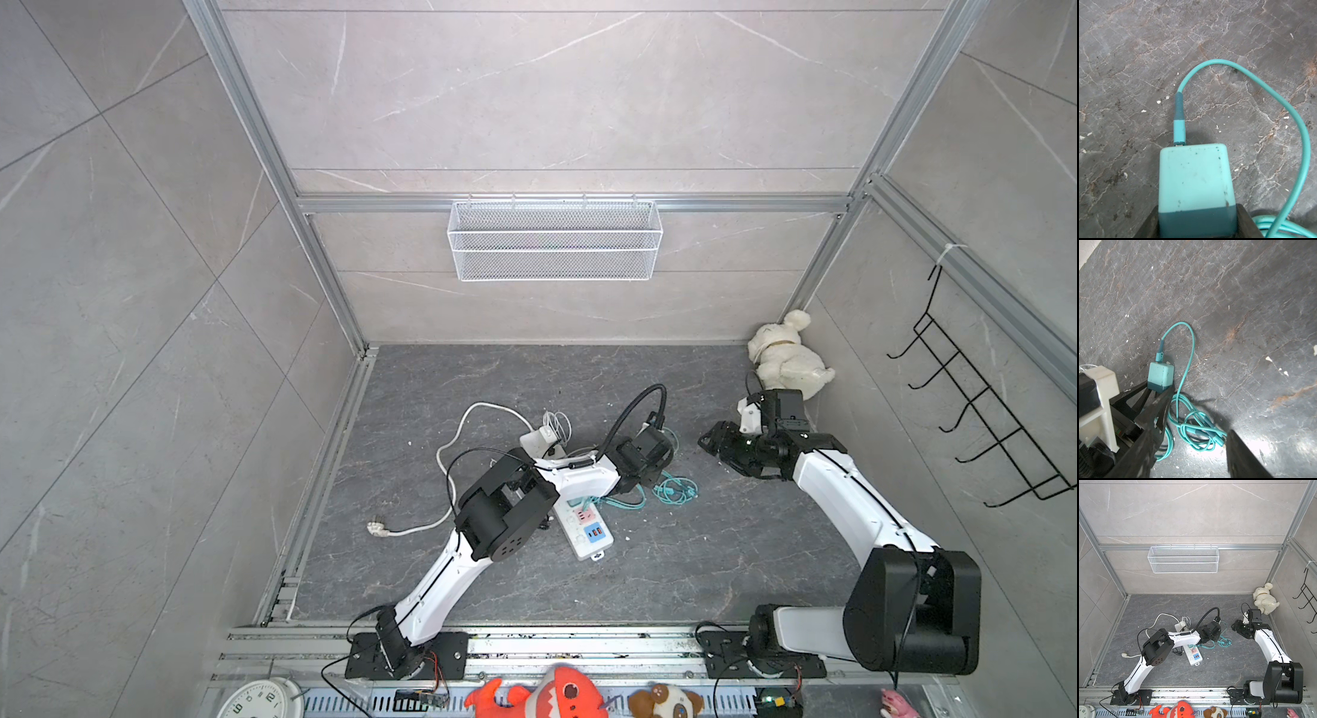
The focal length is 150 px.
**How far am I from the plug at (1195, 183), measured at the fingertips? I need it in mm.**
27

